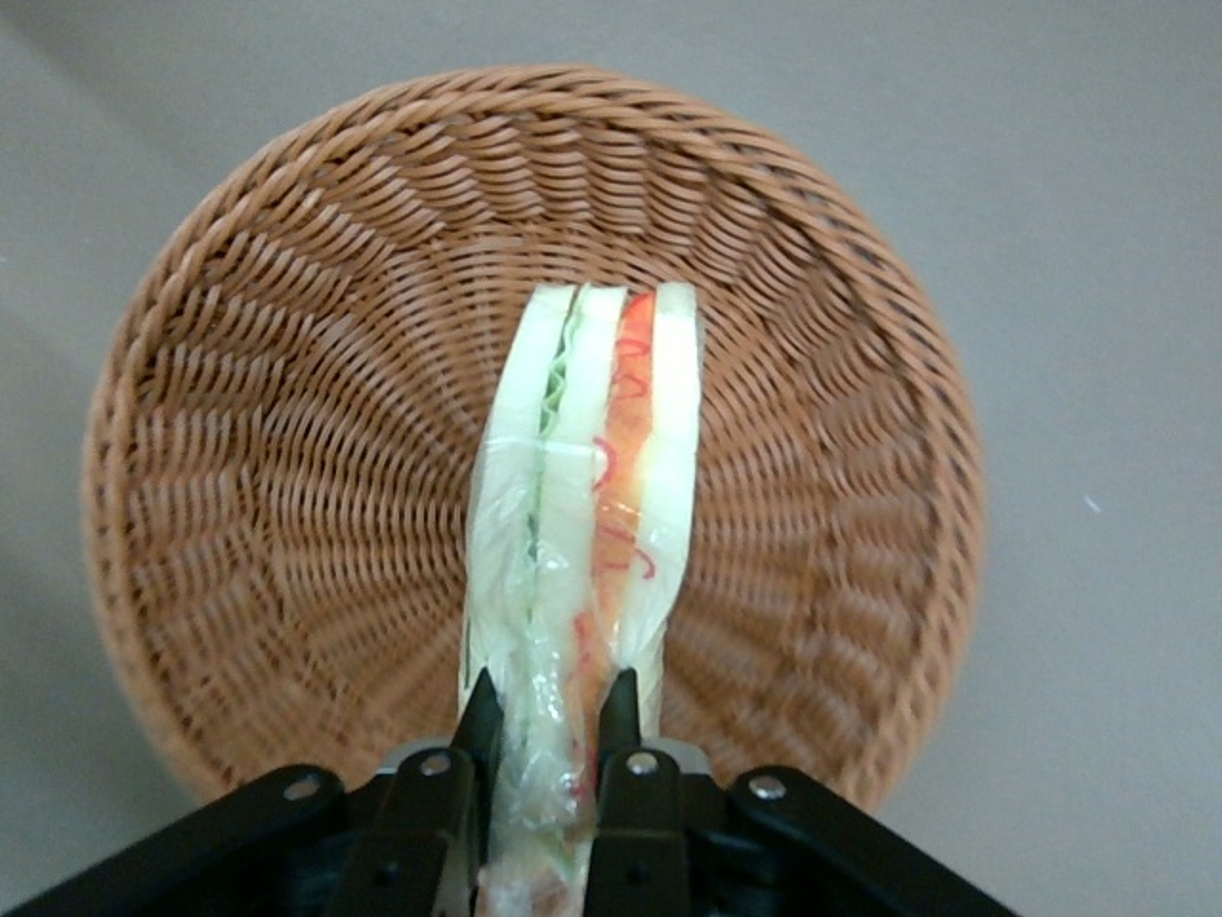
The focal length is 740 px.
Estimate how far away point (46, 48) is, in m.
0.272
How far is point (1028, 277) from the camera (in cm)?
27.7
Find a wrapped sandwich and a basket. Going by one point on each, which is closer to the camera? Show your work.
Wrapped sandwich: at (583, 480), depth ≈ 16.0 cm
Basket: at (251, 480), depth ≈ 28.0 cm
Depths: 16.0 < 28.0
Closer: wrapped sandwich
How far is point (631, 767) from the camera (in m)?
0.116
